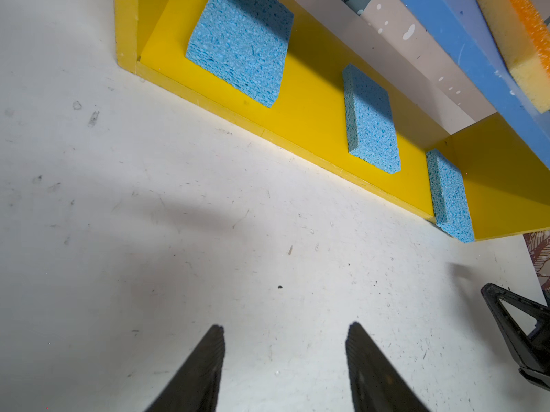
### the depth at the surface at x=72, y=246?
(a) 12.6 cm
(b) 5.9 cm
a

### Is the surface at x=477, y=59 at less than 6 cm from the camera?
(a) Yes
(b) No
b

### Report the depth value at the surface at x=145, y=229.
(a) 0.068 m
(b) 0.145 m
b

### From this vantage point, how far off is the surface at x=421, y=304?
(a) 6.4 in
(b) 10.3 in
b

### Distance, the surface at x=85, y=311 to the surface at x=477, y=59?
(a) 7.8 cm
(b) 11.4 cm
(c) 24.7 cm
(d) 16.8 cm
c

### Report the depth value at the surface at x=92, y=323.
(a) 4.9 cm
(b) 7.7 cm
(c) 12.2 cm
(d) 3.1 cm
c

